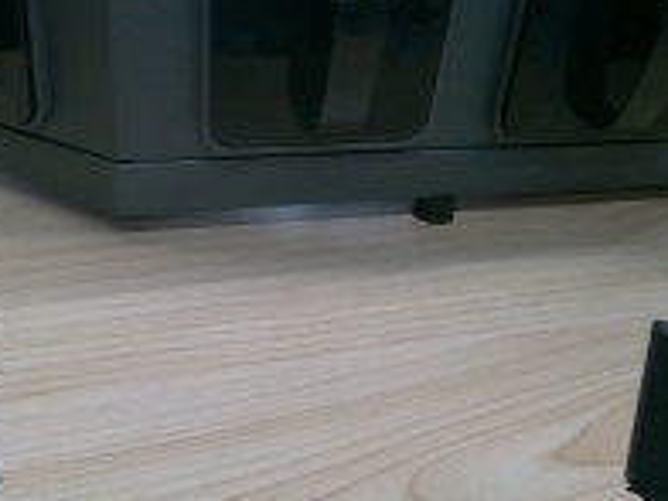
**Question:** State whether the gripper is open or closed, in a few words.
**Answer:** Can't tell from this view.

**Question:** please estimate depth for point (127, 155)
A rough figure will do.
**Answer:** Relative to the camera, point (127, 155) sits at a depth of 22cm.

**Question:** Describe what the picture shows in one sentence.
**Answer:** A blurry close-up shows the lower part of a dark grey object with rounded panels and a small black foot, on a light wood-grain surface, with part of a black object at the right edge.

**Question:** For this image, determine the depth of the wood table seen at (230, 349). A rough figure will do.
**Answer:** Looking through the camera, the wood table seen at (230, 349) is about 19cm away.

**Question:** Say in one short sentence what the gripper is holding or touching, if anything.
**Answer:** The gripper doesn't appear to be holding or touching anything in view.

